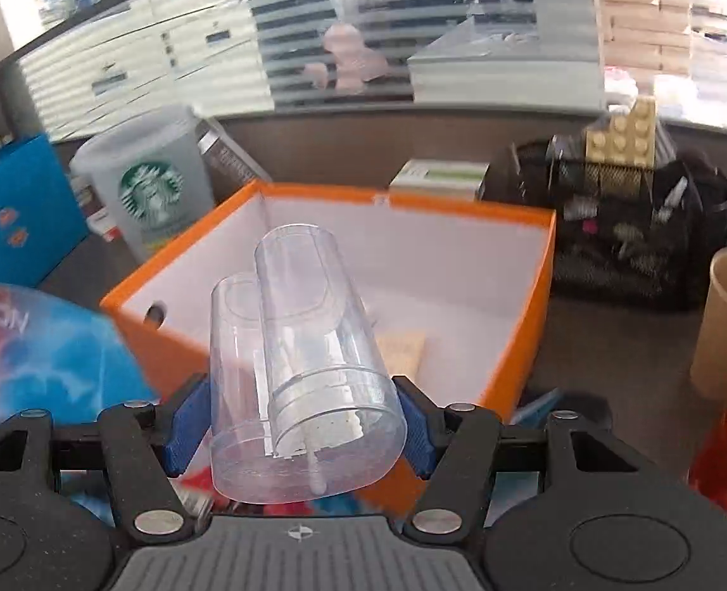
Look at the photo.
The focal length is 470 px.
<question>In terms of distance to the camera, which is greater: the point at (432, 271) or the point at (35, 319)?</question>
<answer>The point at (35, 319).</answer>
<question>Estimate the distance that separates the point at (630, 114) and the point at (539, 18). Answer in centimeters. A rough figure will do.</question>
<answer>12 centimeters.</answer>
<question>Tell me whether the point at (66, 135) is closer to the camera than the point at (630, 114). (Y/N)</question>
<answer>N.</answer>
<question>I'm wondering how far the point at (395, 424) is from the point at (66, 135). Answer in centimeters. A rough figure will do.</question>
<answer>93 centimeters.</answer>
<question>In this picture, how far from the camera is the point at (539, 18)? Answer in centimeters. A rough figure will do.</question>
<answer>35 centimeters.</answer>
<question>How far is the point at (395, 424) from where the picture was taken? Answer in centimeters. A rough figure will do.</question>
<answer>11 centimeters.</answer>
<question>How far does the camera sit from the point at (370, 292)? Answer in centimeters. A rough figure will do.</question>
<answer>44 centimeters.</answer>
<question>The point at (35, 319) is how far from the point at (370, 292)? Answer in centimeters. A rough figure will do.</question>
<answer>41 centimeters.</answer>
